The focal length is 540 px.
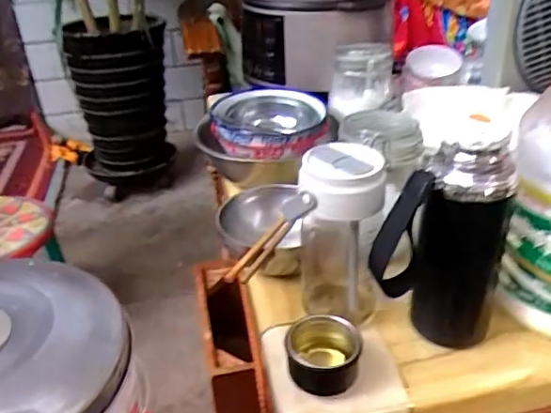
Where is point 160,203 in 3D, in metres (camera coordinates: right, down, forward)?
(-0.435, -0.012, 2.048)

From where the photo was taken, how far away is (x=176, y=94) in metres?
2.385

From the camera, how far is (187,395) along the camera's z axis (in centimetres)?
116.1

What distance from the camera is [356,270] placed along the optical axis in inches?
22.67

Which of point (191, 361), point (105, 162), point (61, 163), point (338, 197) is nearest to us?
point (338, 197)

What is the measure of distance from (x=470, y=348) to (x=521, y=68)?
1.864ft

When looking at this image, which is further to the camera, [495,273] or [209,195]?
[209,195]

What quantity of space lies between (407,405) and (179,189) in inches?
64.84

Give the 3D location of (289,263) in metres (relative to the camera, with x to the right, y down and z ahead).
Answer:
(0.016, 0.065, 0.618)

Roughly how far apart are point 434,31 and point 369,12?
3.353 ft

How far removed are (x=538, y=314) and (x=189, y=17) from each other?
158.3 centimetres

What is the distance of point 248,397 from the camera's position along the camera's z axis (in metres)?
0.898

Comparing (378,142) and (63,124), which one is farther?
(63,124)

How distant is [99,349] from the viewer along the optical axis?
437 mm

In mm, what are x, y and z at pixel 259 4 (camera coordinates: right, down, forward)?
(-31, -383, 1024)

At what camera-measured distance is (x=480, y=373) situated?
0.528m

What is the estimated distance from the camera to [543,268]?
1.699 ft

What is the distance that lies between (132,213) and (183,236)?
0.212 m

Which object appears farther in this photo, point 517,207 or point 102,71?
point 102,71

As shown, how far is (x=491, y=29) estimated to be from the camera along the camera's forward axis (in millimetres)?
1000

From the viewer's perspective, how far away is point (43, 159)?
2.299 m

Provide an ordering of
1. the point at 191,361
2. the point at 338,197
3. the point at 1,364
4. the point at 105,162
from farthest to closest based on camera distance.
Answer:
the point at 105,162 → the point at 191,361 → the point at 338,197 → the point at 1,364

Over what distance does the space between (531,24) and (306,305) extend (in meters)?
0.611
